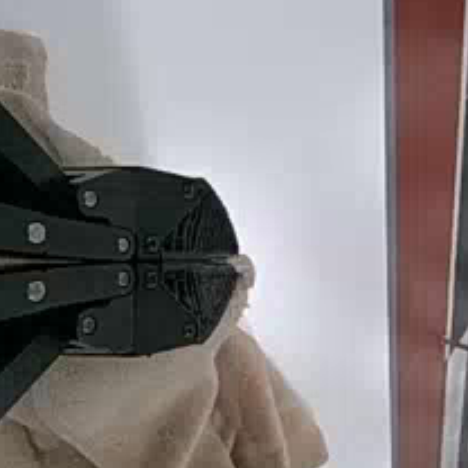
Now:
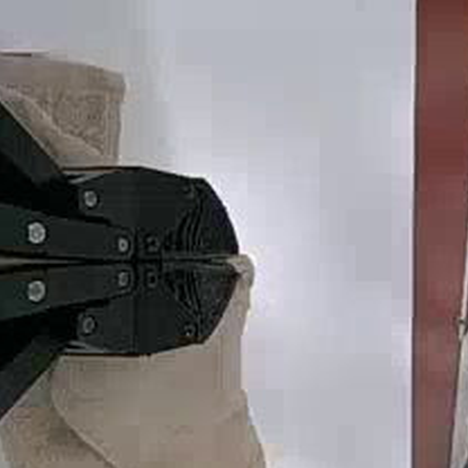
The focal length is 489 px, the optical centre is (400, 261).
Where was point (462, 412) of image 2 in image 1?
[450, 430]
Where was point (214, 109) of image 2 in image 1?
[191, 110]
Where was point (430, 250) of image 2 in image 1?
[415, 267]
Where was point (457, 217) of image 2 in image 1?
[441, 233]
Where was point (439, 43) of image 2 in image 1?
[420, 64]
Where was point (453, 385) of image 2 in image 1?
[440, 403]
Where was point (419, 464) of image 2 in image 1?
out of view
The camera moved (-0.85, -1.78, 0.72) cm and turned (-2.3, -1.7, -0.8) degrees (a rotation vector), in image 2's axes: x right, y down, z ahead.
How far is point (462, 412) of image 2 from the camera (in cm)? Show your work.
In image 1: (450, 430)
Lens distortion: small
Without the rotation = (450, 430) rotated by (2.3, 1.7, 0.8) degrees = (462, 410)
Shift in y = 410 - 412 = -2 px, too small to triangulate
Depth ≈ 484.6 cm
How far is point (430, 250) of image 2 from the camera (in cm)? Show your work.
In image 1: (415, 267)
Lens distortion: small
Without the rotation = (415, 267) rotated by (2.3, 1.7, 0.8) degrees = (430, 248)
Shift in y = 248 - 250 = -2 px, too small to triangulate
Depth ≈ 297.7 cm
